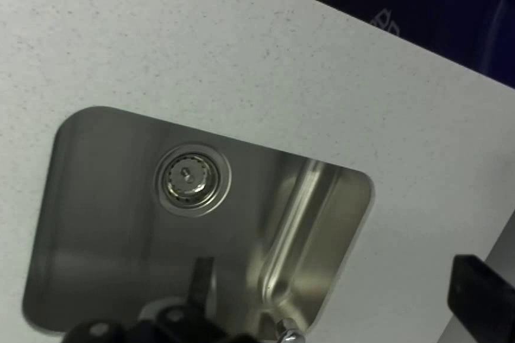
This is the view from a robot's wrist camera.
For a two-finger grasp, how wide is the sink drain at x=193, y=168?
A. 20.2 cm
B. 5.7 cm
C. 10.7 cm
Answer: C
Tell me how far into the scene the sink drain at x=193, y=168 sits, measured from the camera.
A. 63.8 cm
B. 29.3 cm
Answer: A
